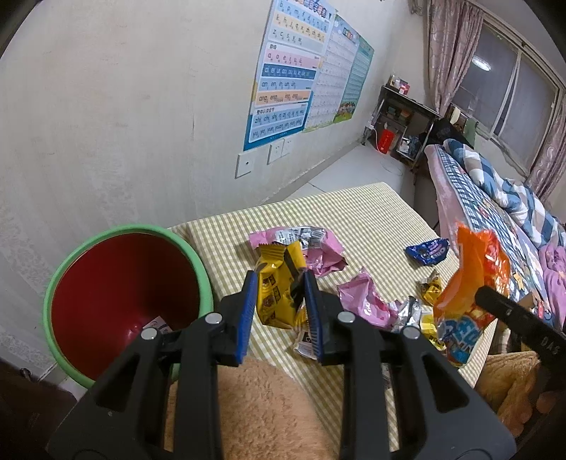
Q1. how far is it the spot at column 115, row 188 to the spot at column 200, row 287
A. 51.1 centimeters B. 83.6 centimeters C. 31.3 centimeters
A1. C

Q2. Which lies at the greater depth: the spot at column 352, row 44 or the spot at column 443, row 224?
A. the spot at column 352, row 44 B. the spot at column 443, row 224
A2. A

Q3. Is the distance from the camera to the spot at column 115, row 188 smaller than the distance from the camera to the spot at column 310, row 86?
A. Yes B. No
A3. A

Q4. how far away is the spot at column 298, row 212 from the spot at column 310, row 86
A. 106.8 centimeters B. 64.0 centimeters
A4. B

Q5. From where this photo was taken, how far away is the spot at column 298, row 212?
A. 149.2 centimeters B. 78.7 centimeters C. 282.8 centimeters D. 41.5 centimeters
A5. D

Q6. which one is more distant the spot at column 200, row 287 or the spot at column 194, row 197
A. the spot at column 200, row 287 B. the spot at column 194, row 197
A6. B

